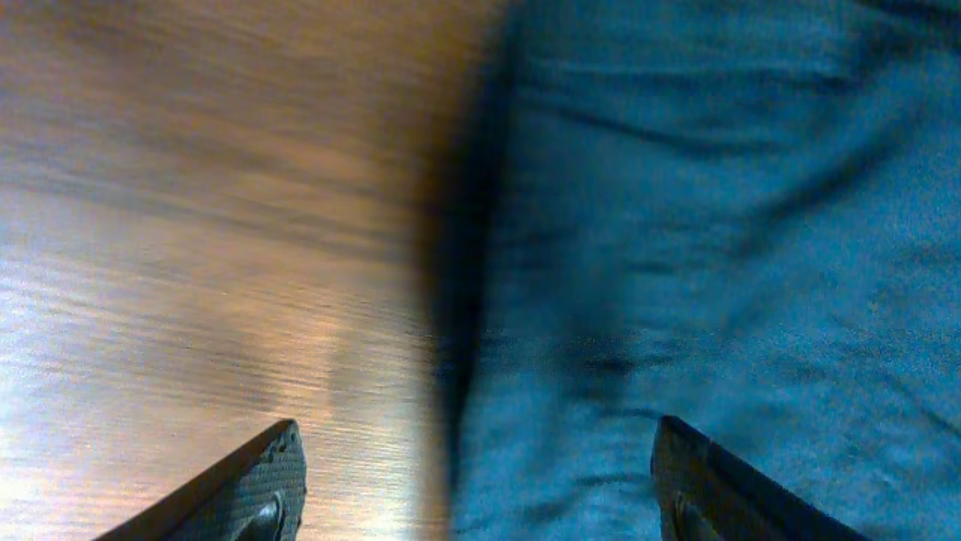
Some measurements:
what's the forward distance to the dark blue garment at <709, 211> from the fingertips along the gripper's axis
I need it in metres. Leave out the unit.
0.047
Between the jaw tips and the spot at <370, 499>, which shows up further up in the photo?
the jaw tips
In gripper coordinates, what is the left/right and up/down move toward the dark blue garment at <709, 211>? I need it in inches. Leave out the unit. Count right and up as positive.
[2.3, 1.2]
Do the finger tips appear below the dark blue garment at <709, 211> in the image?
yes
